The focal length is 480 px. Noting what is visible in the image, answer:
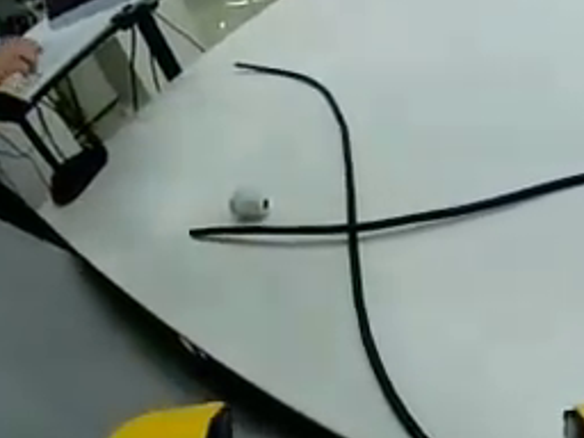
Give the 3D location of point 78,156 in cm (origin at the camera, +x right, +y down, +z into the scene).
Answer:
(-30.6, -8.3, 63.0)

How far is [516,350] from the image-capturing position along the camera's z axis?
22.9 centimetres

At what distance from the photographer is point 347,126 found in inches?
17.41

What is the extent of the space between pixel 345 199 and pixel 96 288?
262mm

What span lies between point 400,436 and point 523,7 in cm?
49.8

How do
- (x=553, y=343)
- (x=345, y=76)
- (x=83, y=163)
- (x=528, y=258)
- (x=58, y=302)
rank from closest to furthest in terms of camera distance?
1. (x=553, y=343)
2. (x=528, y=258)
3. (x=58, y=302)
4. (x=345, y=76)
5. (x=83, y=163)

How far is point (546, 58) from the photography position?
1.302 ft

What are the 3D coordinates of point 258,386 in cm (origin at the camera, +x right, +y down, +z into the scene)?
(-2.4, 10.3, 28.7)

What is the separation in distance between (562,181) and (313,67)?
1.163ft

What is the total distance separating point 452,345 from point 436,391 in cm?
2.9

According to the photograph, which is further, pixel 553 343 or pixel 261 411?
pixel 261 411

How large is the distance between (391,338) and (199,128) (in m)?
0.39

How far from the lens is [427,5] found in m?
0.58

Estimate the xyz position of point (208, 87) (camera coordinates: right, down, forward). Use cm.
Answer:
(-12.1, -17.9, 64.9)

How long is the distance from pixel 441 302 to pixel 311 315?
0.09 m

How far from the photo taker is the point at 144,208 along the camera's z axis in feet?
1.62

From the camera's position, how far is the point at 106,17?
636 millimetres

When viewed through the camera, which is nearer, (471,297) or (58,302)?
(471,297)

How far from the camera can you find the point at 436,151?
1.201 feet

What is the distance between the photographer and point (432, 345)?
0.837ft

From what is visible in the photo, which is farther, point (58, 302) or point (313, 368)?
point (58, 302)

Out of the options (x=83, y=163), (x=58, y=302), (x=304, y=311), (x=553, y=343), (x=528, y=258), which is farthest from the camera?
(x=83, y=163)

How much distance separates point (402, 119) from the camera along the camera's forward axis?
0.41 metres
